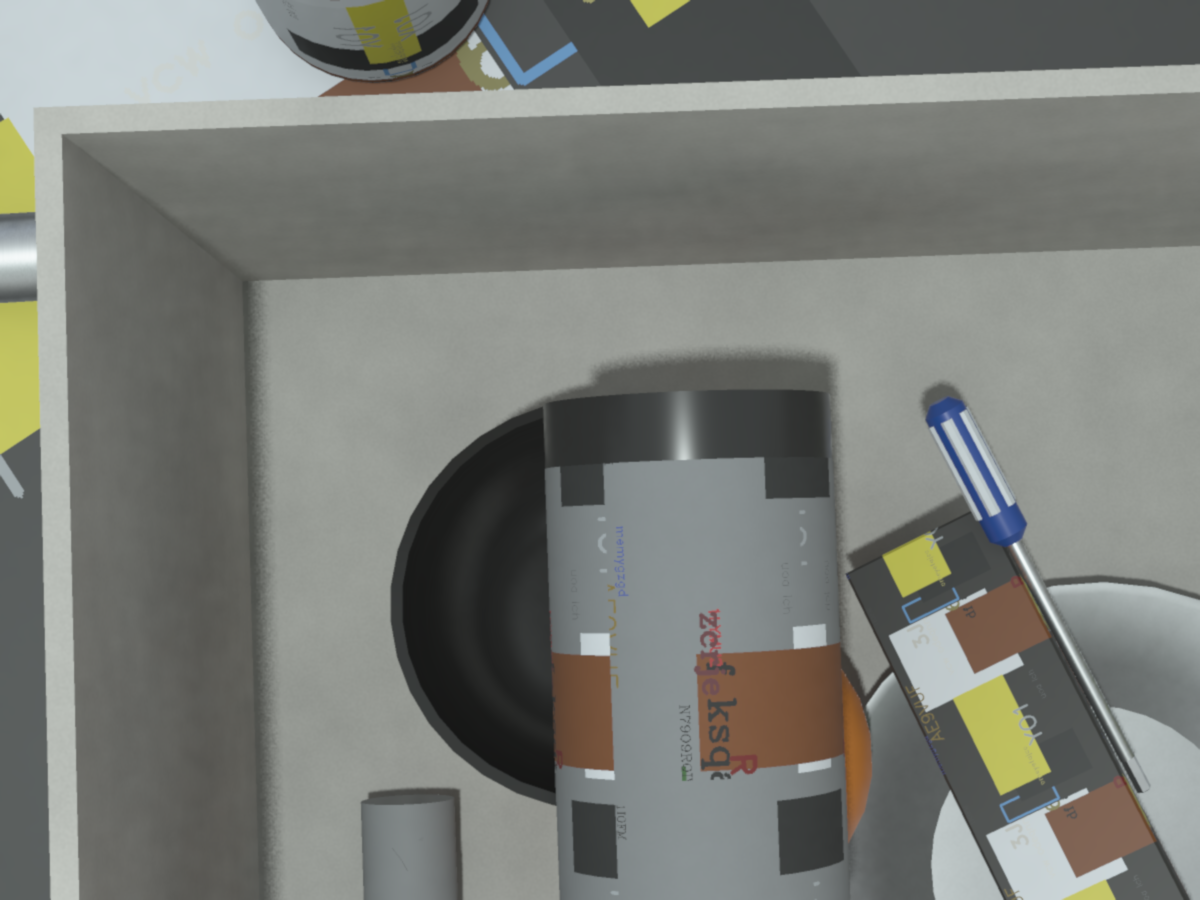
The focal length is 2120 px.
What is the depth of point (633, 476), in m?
0.464
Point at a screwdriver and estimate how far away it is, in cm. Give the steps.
Location: (1008, 533)
Endpoints: (938, 400), (1145, 791)
Apparent span = √((1145 − 938)² + (791 − 400)²) = 442 px
Physical span ≈ 12.1 cm
Distance from the camera = focal length × physical span ÷ apparent span = 2120 × 12.1 ÷ 442 = 58.0 cm
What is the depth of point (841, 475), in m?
0.641
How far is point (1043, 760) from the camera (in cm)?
56.3
